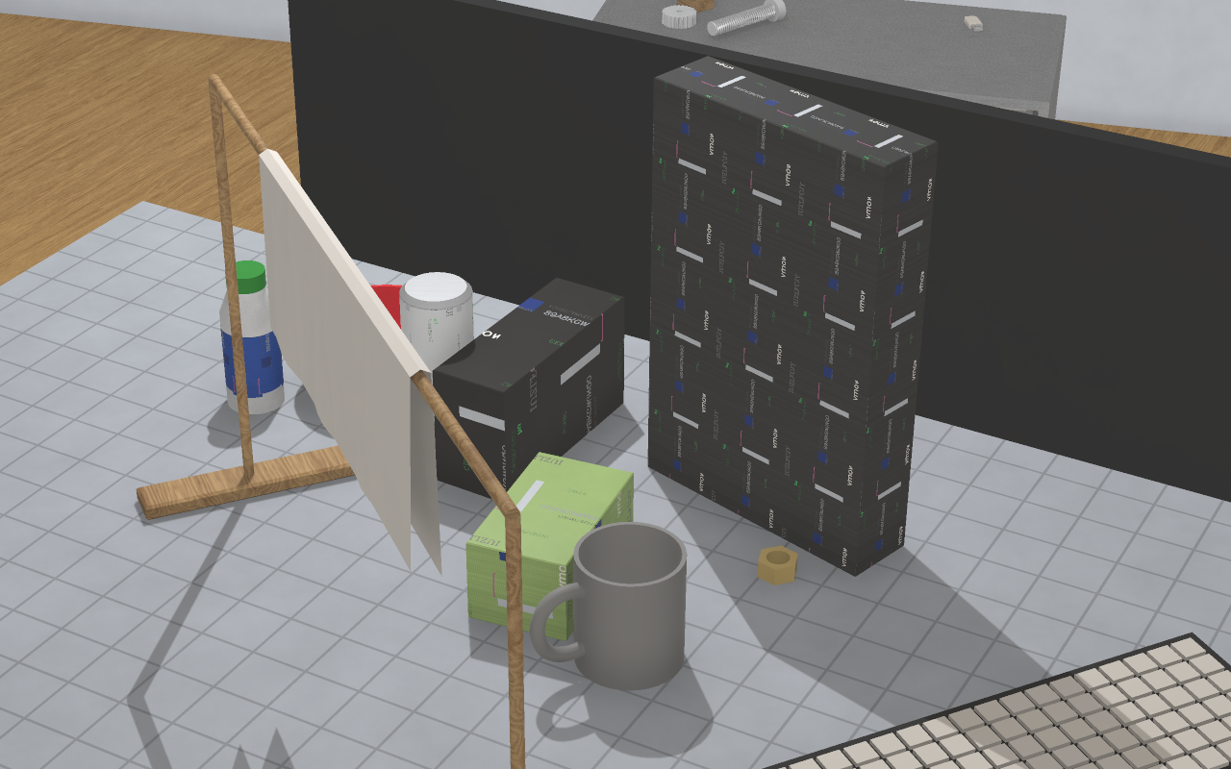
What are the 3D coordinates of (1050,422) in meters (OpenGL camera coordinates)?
(0.382, -0.033, -2.015)

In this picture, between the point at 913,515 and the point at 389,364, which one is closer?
the point at 389,364

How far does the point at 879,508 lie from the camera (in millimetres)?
1576

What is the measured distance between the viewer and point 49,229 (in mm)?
3625

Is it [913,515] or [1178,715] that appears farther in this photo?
[913,515]

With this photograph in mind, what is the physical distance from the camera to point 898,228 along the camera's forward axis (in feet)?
4.803

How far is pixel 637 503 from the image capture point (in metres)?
1.665

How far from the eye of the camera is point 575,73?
2098mm

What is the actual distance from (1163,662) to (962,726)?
0.501ft

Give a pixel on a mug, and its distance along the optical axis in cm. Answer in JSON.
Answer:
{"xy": [622, 616], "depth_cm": 144.8}

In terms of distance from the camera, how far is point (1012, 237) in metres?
1.951

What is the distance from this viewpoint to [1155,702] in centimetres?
144.4

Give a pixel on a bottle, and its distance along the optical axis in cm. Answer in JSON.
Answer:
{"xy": [254, 341], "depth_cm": 173.6}

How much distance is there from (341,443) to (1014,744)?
0.451m

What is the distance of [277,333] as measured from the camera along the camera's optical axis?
144.7 cm

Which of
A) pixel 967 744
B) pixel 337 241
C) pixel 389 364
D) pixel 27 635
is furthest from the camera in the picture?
pixel 27 635

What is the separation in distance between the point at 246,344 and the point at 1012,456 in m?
0.583

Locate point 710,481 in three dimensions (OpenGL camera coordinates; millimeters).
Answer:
(69, -70, -1660)

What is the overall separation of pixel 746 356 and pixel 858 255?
0.144 metres
